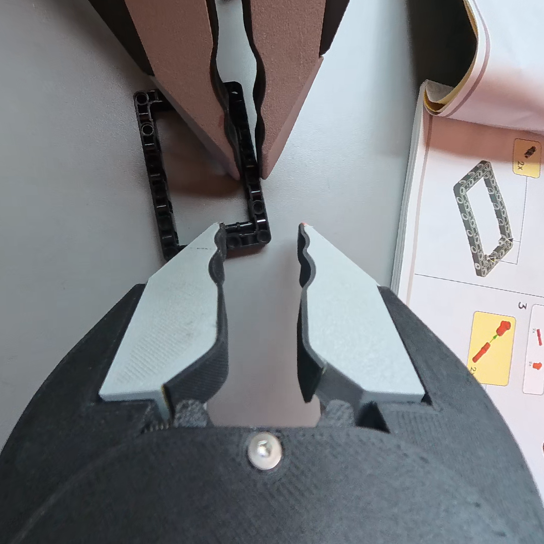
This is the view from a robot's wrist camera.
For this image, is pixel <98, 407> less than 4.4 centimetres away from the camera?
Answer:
No
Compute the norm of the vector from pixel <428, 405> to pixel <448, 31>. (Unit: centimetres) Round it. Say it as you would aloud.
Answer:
Twenty-three centimetres
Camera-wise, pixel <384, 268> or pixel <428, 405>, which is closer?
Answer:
Pixel <428, 405>
